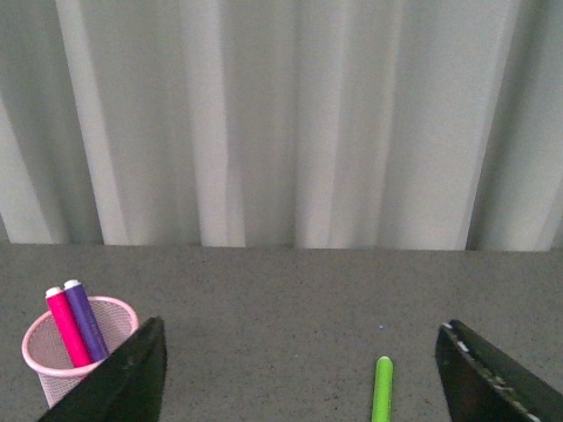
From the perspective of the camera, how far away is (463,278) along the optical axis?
1.968 feet

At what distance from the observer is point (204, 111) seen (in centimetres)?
57.3

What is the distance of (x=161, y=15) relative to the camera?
1.869 feet

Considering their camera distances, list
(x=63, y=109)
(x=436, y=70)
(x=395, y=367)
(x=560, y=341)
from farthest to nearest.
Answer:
(x=63, y=109) → (x=436, y=70) → (x=560, y=341) → (x=395, y=367)

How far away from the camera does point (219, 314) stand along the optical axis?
530 millimetres

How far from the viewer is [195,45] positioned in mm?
534

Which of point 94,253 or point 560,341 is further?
point 94,253

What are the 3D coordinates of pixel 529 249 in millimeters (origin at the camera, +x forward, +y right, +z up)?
(668, 346, -54)

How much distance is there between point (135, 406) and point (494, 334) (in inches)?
20.10

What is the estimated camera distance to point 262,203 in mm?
674

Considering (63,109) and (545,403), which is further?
(63,109)

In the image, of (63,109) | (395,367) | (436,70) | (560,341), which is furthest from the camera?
(63,109)

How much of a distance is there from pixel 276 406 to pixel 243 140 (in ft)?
1.078

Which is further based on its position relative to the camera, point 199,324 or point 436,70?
point 436,70

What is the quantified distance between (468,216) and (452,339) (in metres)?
0.596

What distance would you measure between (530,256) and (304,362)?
0.374m

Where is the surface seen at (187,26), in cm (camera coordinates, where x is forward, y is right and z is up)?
(52.8, -10.7, 20.8)

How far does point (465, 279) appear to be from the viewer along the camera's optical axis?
23.52 inches

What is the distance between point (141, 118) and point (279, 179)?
0.678 feet

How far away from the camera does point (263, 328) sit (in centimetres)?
51.0

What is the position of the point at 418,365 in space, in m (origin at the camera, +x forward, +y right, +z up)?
(0.465, 0.135, -0.154)

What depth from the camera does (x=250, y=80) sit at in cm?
57.7

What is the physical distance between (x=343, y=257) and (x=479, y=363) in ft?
1.831
